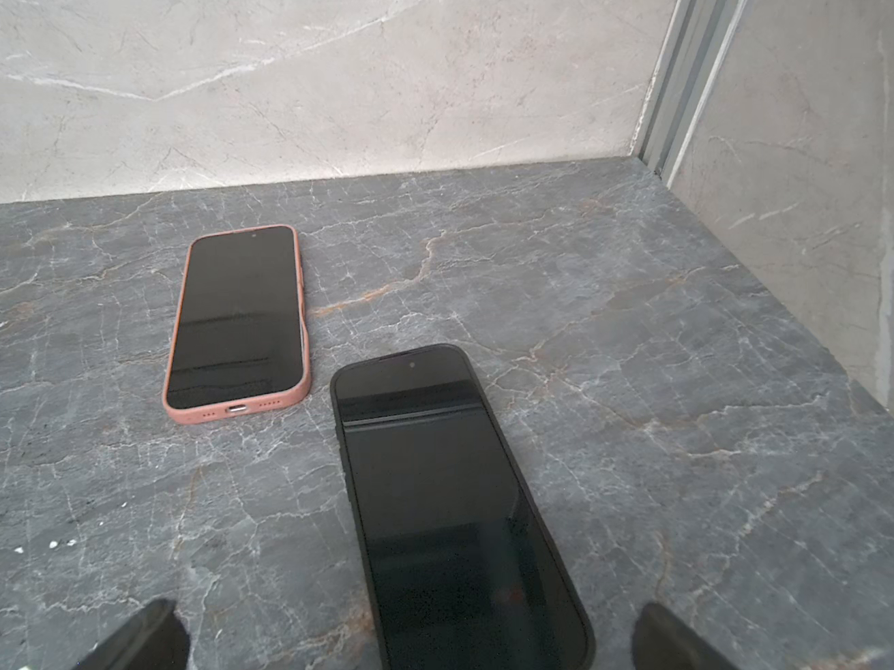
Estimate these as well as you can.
As pictured, is the pink-cased phone at pixel (274, 401) to the left or the right of the gripper fingers?

left

Would advancing the gripper 30 centimeters along its pointing direction carry the fingertips beyond the point level with the pink-cased phone at pixel (274, 401)?

Yes

